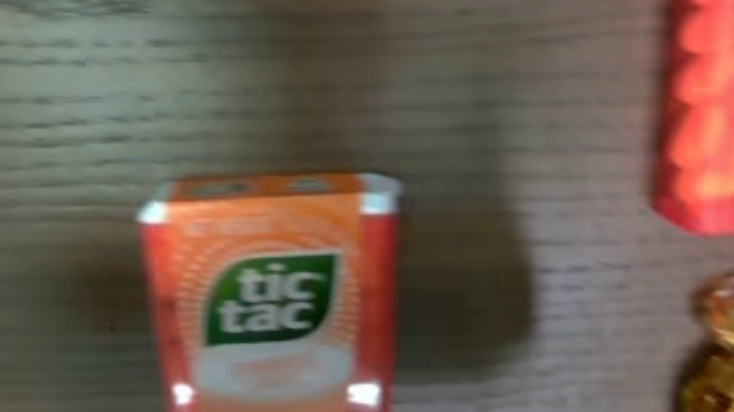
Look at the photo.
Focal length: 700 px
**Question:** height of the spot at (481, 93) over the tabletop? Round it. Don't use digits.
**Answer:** zero centimetres

